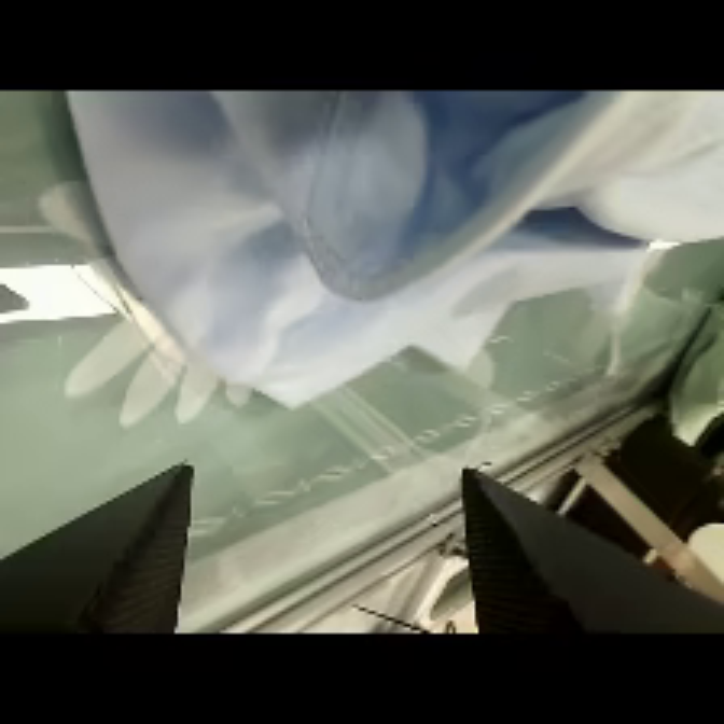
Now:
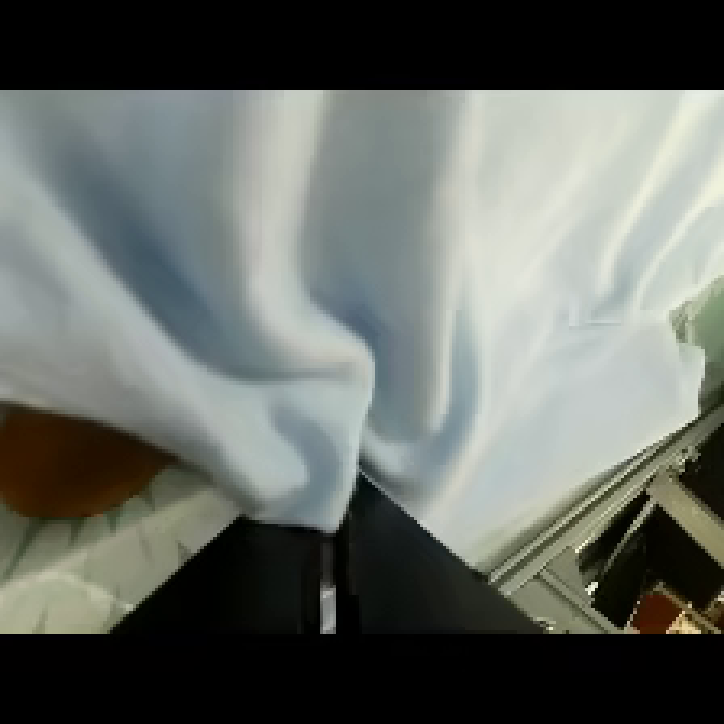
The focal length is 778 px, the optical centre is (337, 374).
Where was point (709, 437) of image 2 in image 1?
[627, 433]
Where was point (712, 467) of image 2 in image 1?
[629, 458]
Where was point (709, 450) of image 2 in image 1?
[627, 444]
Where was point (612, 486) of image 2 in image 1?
[545, 458]
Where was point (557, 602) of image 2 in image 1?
hidden
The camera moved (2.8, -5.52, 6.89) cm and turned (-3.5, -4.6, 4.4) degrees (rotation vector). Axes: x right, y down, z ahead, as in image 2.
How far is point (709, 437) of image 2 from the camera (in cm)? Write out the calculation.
In image 1: (627, 433)
Lens distortion: small
Without the rotation = (627, 433) rotated by (3.5, 4.6, -4.4) degrees = (702, 361)
Shift in y = 361 - 437 = -76 px
Pixels from centre = 361 - 374 = -13 px
Depth = (focal length * move down - pixels from centre * move ahead) / shift = (778 * (-5.52) - (-13) * 6.89) / (-76) = (-4294.56 - (-89.57)) / (-76) = -4204.99 / (-76) = 55.3 cm
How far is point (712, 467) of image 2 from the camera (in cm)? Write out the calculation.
In image 1: (629, 458)
Lens distortion: small
Without the rotation = (629, 458) rotated by (3.5, 4.6, -4.4) degrees = (705, 387)
Shift in y = 387 - 467 = -80 px
Pixels from centre = 387 - 374 = 13 px
Depth = (focal length * move down - pixels from centre * move ahead) / shift = (778 * (-5.52) - 13 * 6.89) / (-80) = (-4294.56 - 89.57) / (-80) = -4384.13 / (-80) = 54.8 cm
